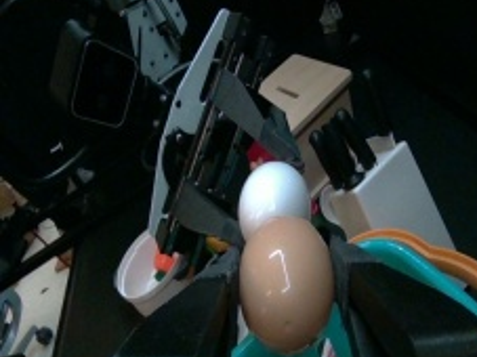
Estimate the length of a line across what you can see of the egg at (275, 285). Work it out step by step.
True size ≈ 3.4 cm
Edge pixels: (240, 285), (333, 285)
Size in the image = 333 − 240 = 93 px
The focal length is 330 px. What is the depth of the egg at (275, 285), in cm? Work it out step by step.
Depth = focal length × true size / size in the image = 330 × 3.4 / 93 = 12.1 cm
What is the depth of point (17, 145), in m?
0.828
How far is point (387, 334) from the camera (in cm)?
8.8
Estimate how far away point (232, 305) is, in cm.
12.2
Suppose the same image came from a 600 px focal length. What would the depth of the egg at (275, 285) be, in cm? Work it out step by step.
Depth = focal length × true size / size in the image = 600 × 3.4 / 93 = 21.9 cm
